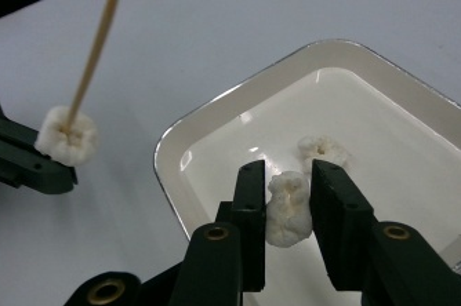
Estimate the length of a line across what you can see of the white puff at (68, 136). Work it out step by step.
Physical size: about 2.0 cm
Endpoints: (58, 160), (79, 114)
Size in the image = sqrt((79 - 58)^2 + (160 - 114)^2) = 51 px
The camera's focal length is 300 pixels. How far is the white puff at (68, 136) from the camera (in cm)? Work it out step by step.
Distance from the camera = focal length * physical size / size in the image = 300 * 2.0 / 51 = 11.8 cm
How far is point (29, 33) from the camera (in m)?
0.338
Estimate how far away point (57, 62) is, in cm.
29.2
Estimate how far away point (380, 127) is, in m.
0.174
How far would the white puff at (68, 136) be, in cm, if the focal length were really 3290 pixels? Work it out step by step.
Distance from the camera = focal length * physical size / size in the image = 3290 * 2.0 / 51 = 129.0 cm
